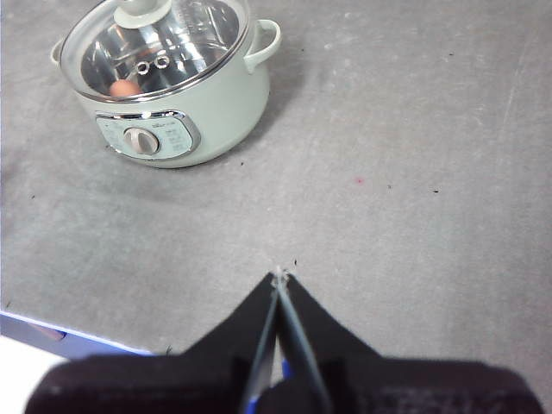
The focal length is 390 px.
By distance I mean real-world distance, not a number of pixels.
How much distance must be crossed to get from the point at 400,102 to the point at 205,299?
365 mm

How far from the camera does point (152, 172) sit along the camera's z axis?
0.54 meters

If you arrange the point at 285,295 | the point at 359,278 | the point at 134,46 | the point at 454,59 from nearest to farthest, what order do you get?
the point at 285,295
the point at 359,278
the point at 134,46
the point at 454,59

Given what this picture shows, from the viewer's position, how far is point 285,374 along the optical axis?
111mm

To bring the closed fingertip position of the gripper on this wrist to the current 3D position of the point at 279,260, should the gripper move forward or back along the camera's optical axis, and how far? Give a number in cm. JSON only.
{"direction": "forward", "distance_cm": 30.7}

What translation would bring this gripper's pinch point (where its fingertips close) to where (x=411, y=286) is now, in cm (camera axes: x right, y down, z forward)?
(13.3, 5.8, 26.9)

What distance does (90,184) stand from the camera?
1.777 ft

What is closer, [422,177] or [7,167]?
[422,177]

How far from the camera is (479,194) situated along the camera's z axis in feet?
1.46

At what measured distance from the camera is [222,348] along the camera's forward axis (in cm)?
8.1

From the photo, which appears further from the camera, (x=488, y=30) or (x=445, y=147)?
(x=488, y=30)

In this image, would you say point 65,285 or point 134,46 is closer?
point 65,285

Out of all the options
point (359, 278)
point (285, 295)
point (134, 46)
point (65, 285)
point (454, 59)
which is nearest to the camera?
point (285, 295)

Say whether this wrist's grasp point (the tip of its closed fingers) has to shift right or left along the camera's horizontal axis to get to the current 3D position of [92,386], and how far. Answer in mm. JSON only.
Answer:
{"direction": "left", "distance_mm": 25}

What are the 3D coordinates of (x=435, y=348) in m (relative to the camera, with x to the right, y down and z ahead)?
(0.144, 0.135, 0.369)

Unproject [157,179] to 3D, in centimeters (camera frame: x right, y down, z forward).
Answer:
(-17.0, -3.5, 52.9)

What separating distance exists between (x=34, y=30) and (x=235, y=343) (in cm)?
92.8

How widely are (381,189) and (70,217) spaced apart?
40.4cm

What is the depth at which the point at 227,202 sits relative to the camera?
19.42 inches

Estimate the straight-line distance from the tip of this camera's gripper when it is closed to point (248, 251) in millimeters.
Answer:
322

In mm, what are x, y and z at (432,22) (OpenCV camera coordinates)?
(234, -287, 612)

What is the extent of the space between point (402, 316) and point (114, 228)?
36.1cm

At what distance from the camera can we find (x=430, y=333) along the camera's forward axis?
1.235ft

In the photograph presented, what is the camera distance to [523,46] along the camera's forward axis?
0.56 metres

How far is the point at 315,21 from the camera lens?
25.94 inches

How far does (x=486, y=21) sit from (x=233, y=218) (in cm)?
48.8

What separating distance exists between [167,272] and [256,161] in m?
0.18
